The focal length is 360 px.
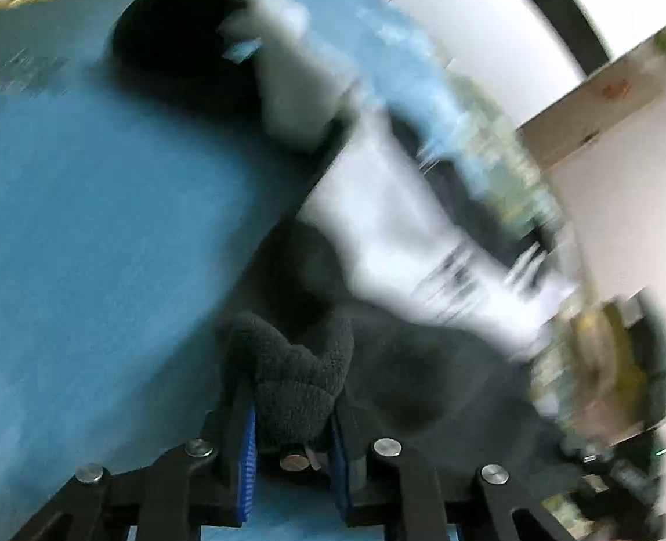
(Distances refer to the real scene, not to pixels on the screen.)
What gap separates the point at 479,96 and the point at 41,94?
59.10 inches

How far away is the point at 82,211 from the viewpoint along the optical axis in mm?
159

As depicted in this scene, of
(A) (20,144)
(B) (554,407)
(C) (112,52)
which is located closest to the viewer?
(A) (20,144)

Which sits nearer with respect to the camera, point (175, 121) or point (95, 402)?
point (95, 402)

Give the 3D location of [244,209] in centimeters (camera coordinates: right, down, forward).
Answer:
(-5.9, -4.2, 23.4)

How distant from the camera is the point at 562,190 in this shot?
8.715ft

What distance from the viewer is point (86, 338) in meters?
0.14

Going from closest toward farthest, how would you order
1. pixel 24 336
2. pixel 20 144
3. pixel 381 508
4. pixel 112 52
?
pixel 381 508 → pixel 24 336 → pixel 20 144 → pixel 112 52

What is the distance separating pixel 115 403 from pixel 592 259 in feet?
9.78

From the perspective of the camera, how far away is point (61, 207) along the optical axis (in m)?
0.15

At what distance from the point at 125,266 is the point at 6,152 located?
112mm

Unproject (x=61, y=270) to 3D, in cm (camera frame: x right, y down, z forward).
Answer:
(-13.4, -0.2, 13.9)

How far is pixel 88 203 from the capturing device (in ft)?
0.54

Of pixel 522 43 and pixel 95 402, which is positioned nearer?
pixel 95 402

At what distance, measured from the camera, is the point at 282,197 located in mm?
262

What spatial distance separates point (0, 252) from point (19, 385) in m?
0.07

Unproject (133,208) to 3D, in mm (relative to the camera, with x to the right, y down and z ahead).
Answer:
(-114, -37, 181)

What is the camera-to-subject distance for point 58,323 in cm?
12.9

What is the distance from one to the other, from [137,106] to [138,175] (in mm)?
69

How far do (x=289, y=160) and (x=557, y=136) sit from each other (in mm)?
3614

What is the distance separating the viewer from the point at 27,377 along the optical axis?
4.31 inches

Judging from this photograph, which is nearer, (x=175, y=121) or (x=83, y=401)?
(x=83, y=401)

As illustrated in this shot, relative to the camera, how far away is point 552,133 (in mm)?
2881
